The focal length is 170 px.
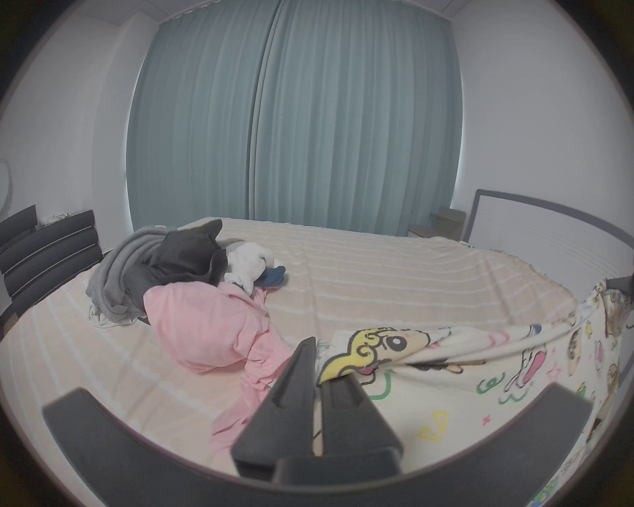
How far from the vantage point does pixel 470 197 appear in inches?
39.77

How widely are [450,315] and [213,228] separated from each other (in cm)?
57.7

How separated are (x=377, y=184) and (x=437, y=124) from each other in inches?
31.45

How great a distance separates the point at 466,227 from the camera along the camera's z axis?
3.440 ft

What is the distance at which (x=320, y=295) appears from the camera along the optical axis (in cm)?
40.9

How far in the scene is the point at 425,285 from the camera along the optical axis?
1.593 feet

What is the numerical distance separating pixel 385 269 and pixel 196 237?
1.829 feet

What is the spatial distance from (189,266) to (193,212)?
4.882 feet

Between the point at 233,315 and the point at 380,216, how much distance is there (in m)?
1.36

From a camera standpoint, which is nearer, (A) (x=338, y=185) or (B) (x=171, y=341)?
(B) (x=171, y=341)

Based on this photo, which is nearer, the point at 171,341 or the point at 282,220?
the point at 171,341

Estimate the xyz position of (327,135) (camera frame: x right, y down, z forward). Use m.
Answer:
(0.081, -0.862, 1.096)

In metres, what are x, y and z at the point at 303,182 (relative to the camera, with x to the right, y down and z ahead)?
(-0.096, -0.540, 1.232)

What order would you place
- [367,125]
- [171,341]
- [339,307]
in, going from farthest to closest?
1. [367,125]
2. [339,307]
3. [171,341]

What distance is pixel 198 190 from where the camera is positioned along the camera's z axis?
126.2 cm

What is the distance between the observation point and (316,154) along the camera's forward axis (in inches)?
45.34

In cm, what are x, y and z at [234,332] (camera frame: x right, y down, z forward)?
(-9.2, 8.9, 17.1)

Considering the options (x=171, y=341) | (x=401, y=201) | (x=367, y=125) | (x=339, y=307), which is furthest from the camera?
(x=401, y=201)

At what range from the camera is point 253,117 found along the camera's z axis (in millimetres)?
1031

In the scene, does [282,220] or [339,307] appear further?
[282,220]

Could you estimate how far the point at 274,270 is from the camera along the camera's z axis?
38.7 centimetres

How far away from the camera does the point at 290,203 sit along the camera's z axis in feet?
4.26

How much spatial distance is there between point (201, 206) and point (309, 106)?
1203mm
